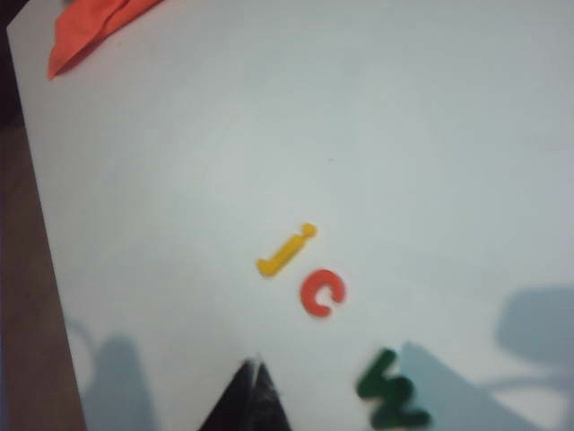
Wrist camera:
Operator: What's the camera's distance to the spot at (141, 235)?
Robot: The spot at (141, 235) lies at roughly 0.319 metres from the camera.
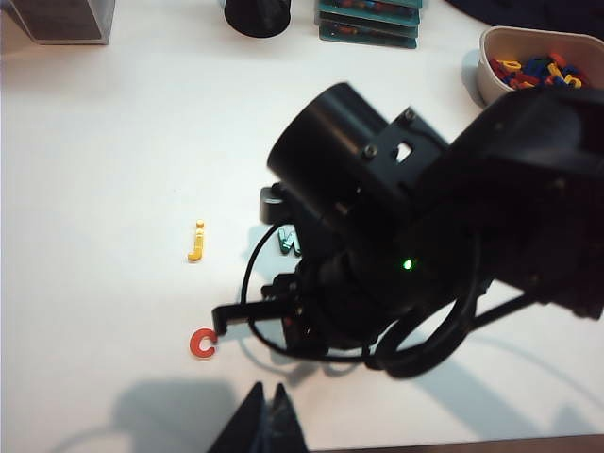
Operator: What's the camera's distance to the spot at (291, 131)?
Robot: The spot at (291, 131) lies at roughly 0.187 metres from the camera.
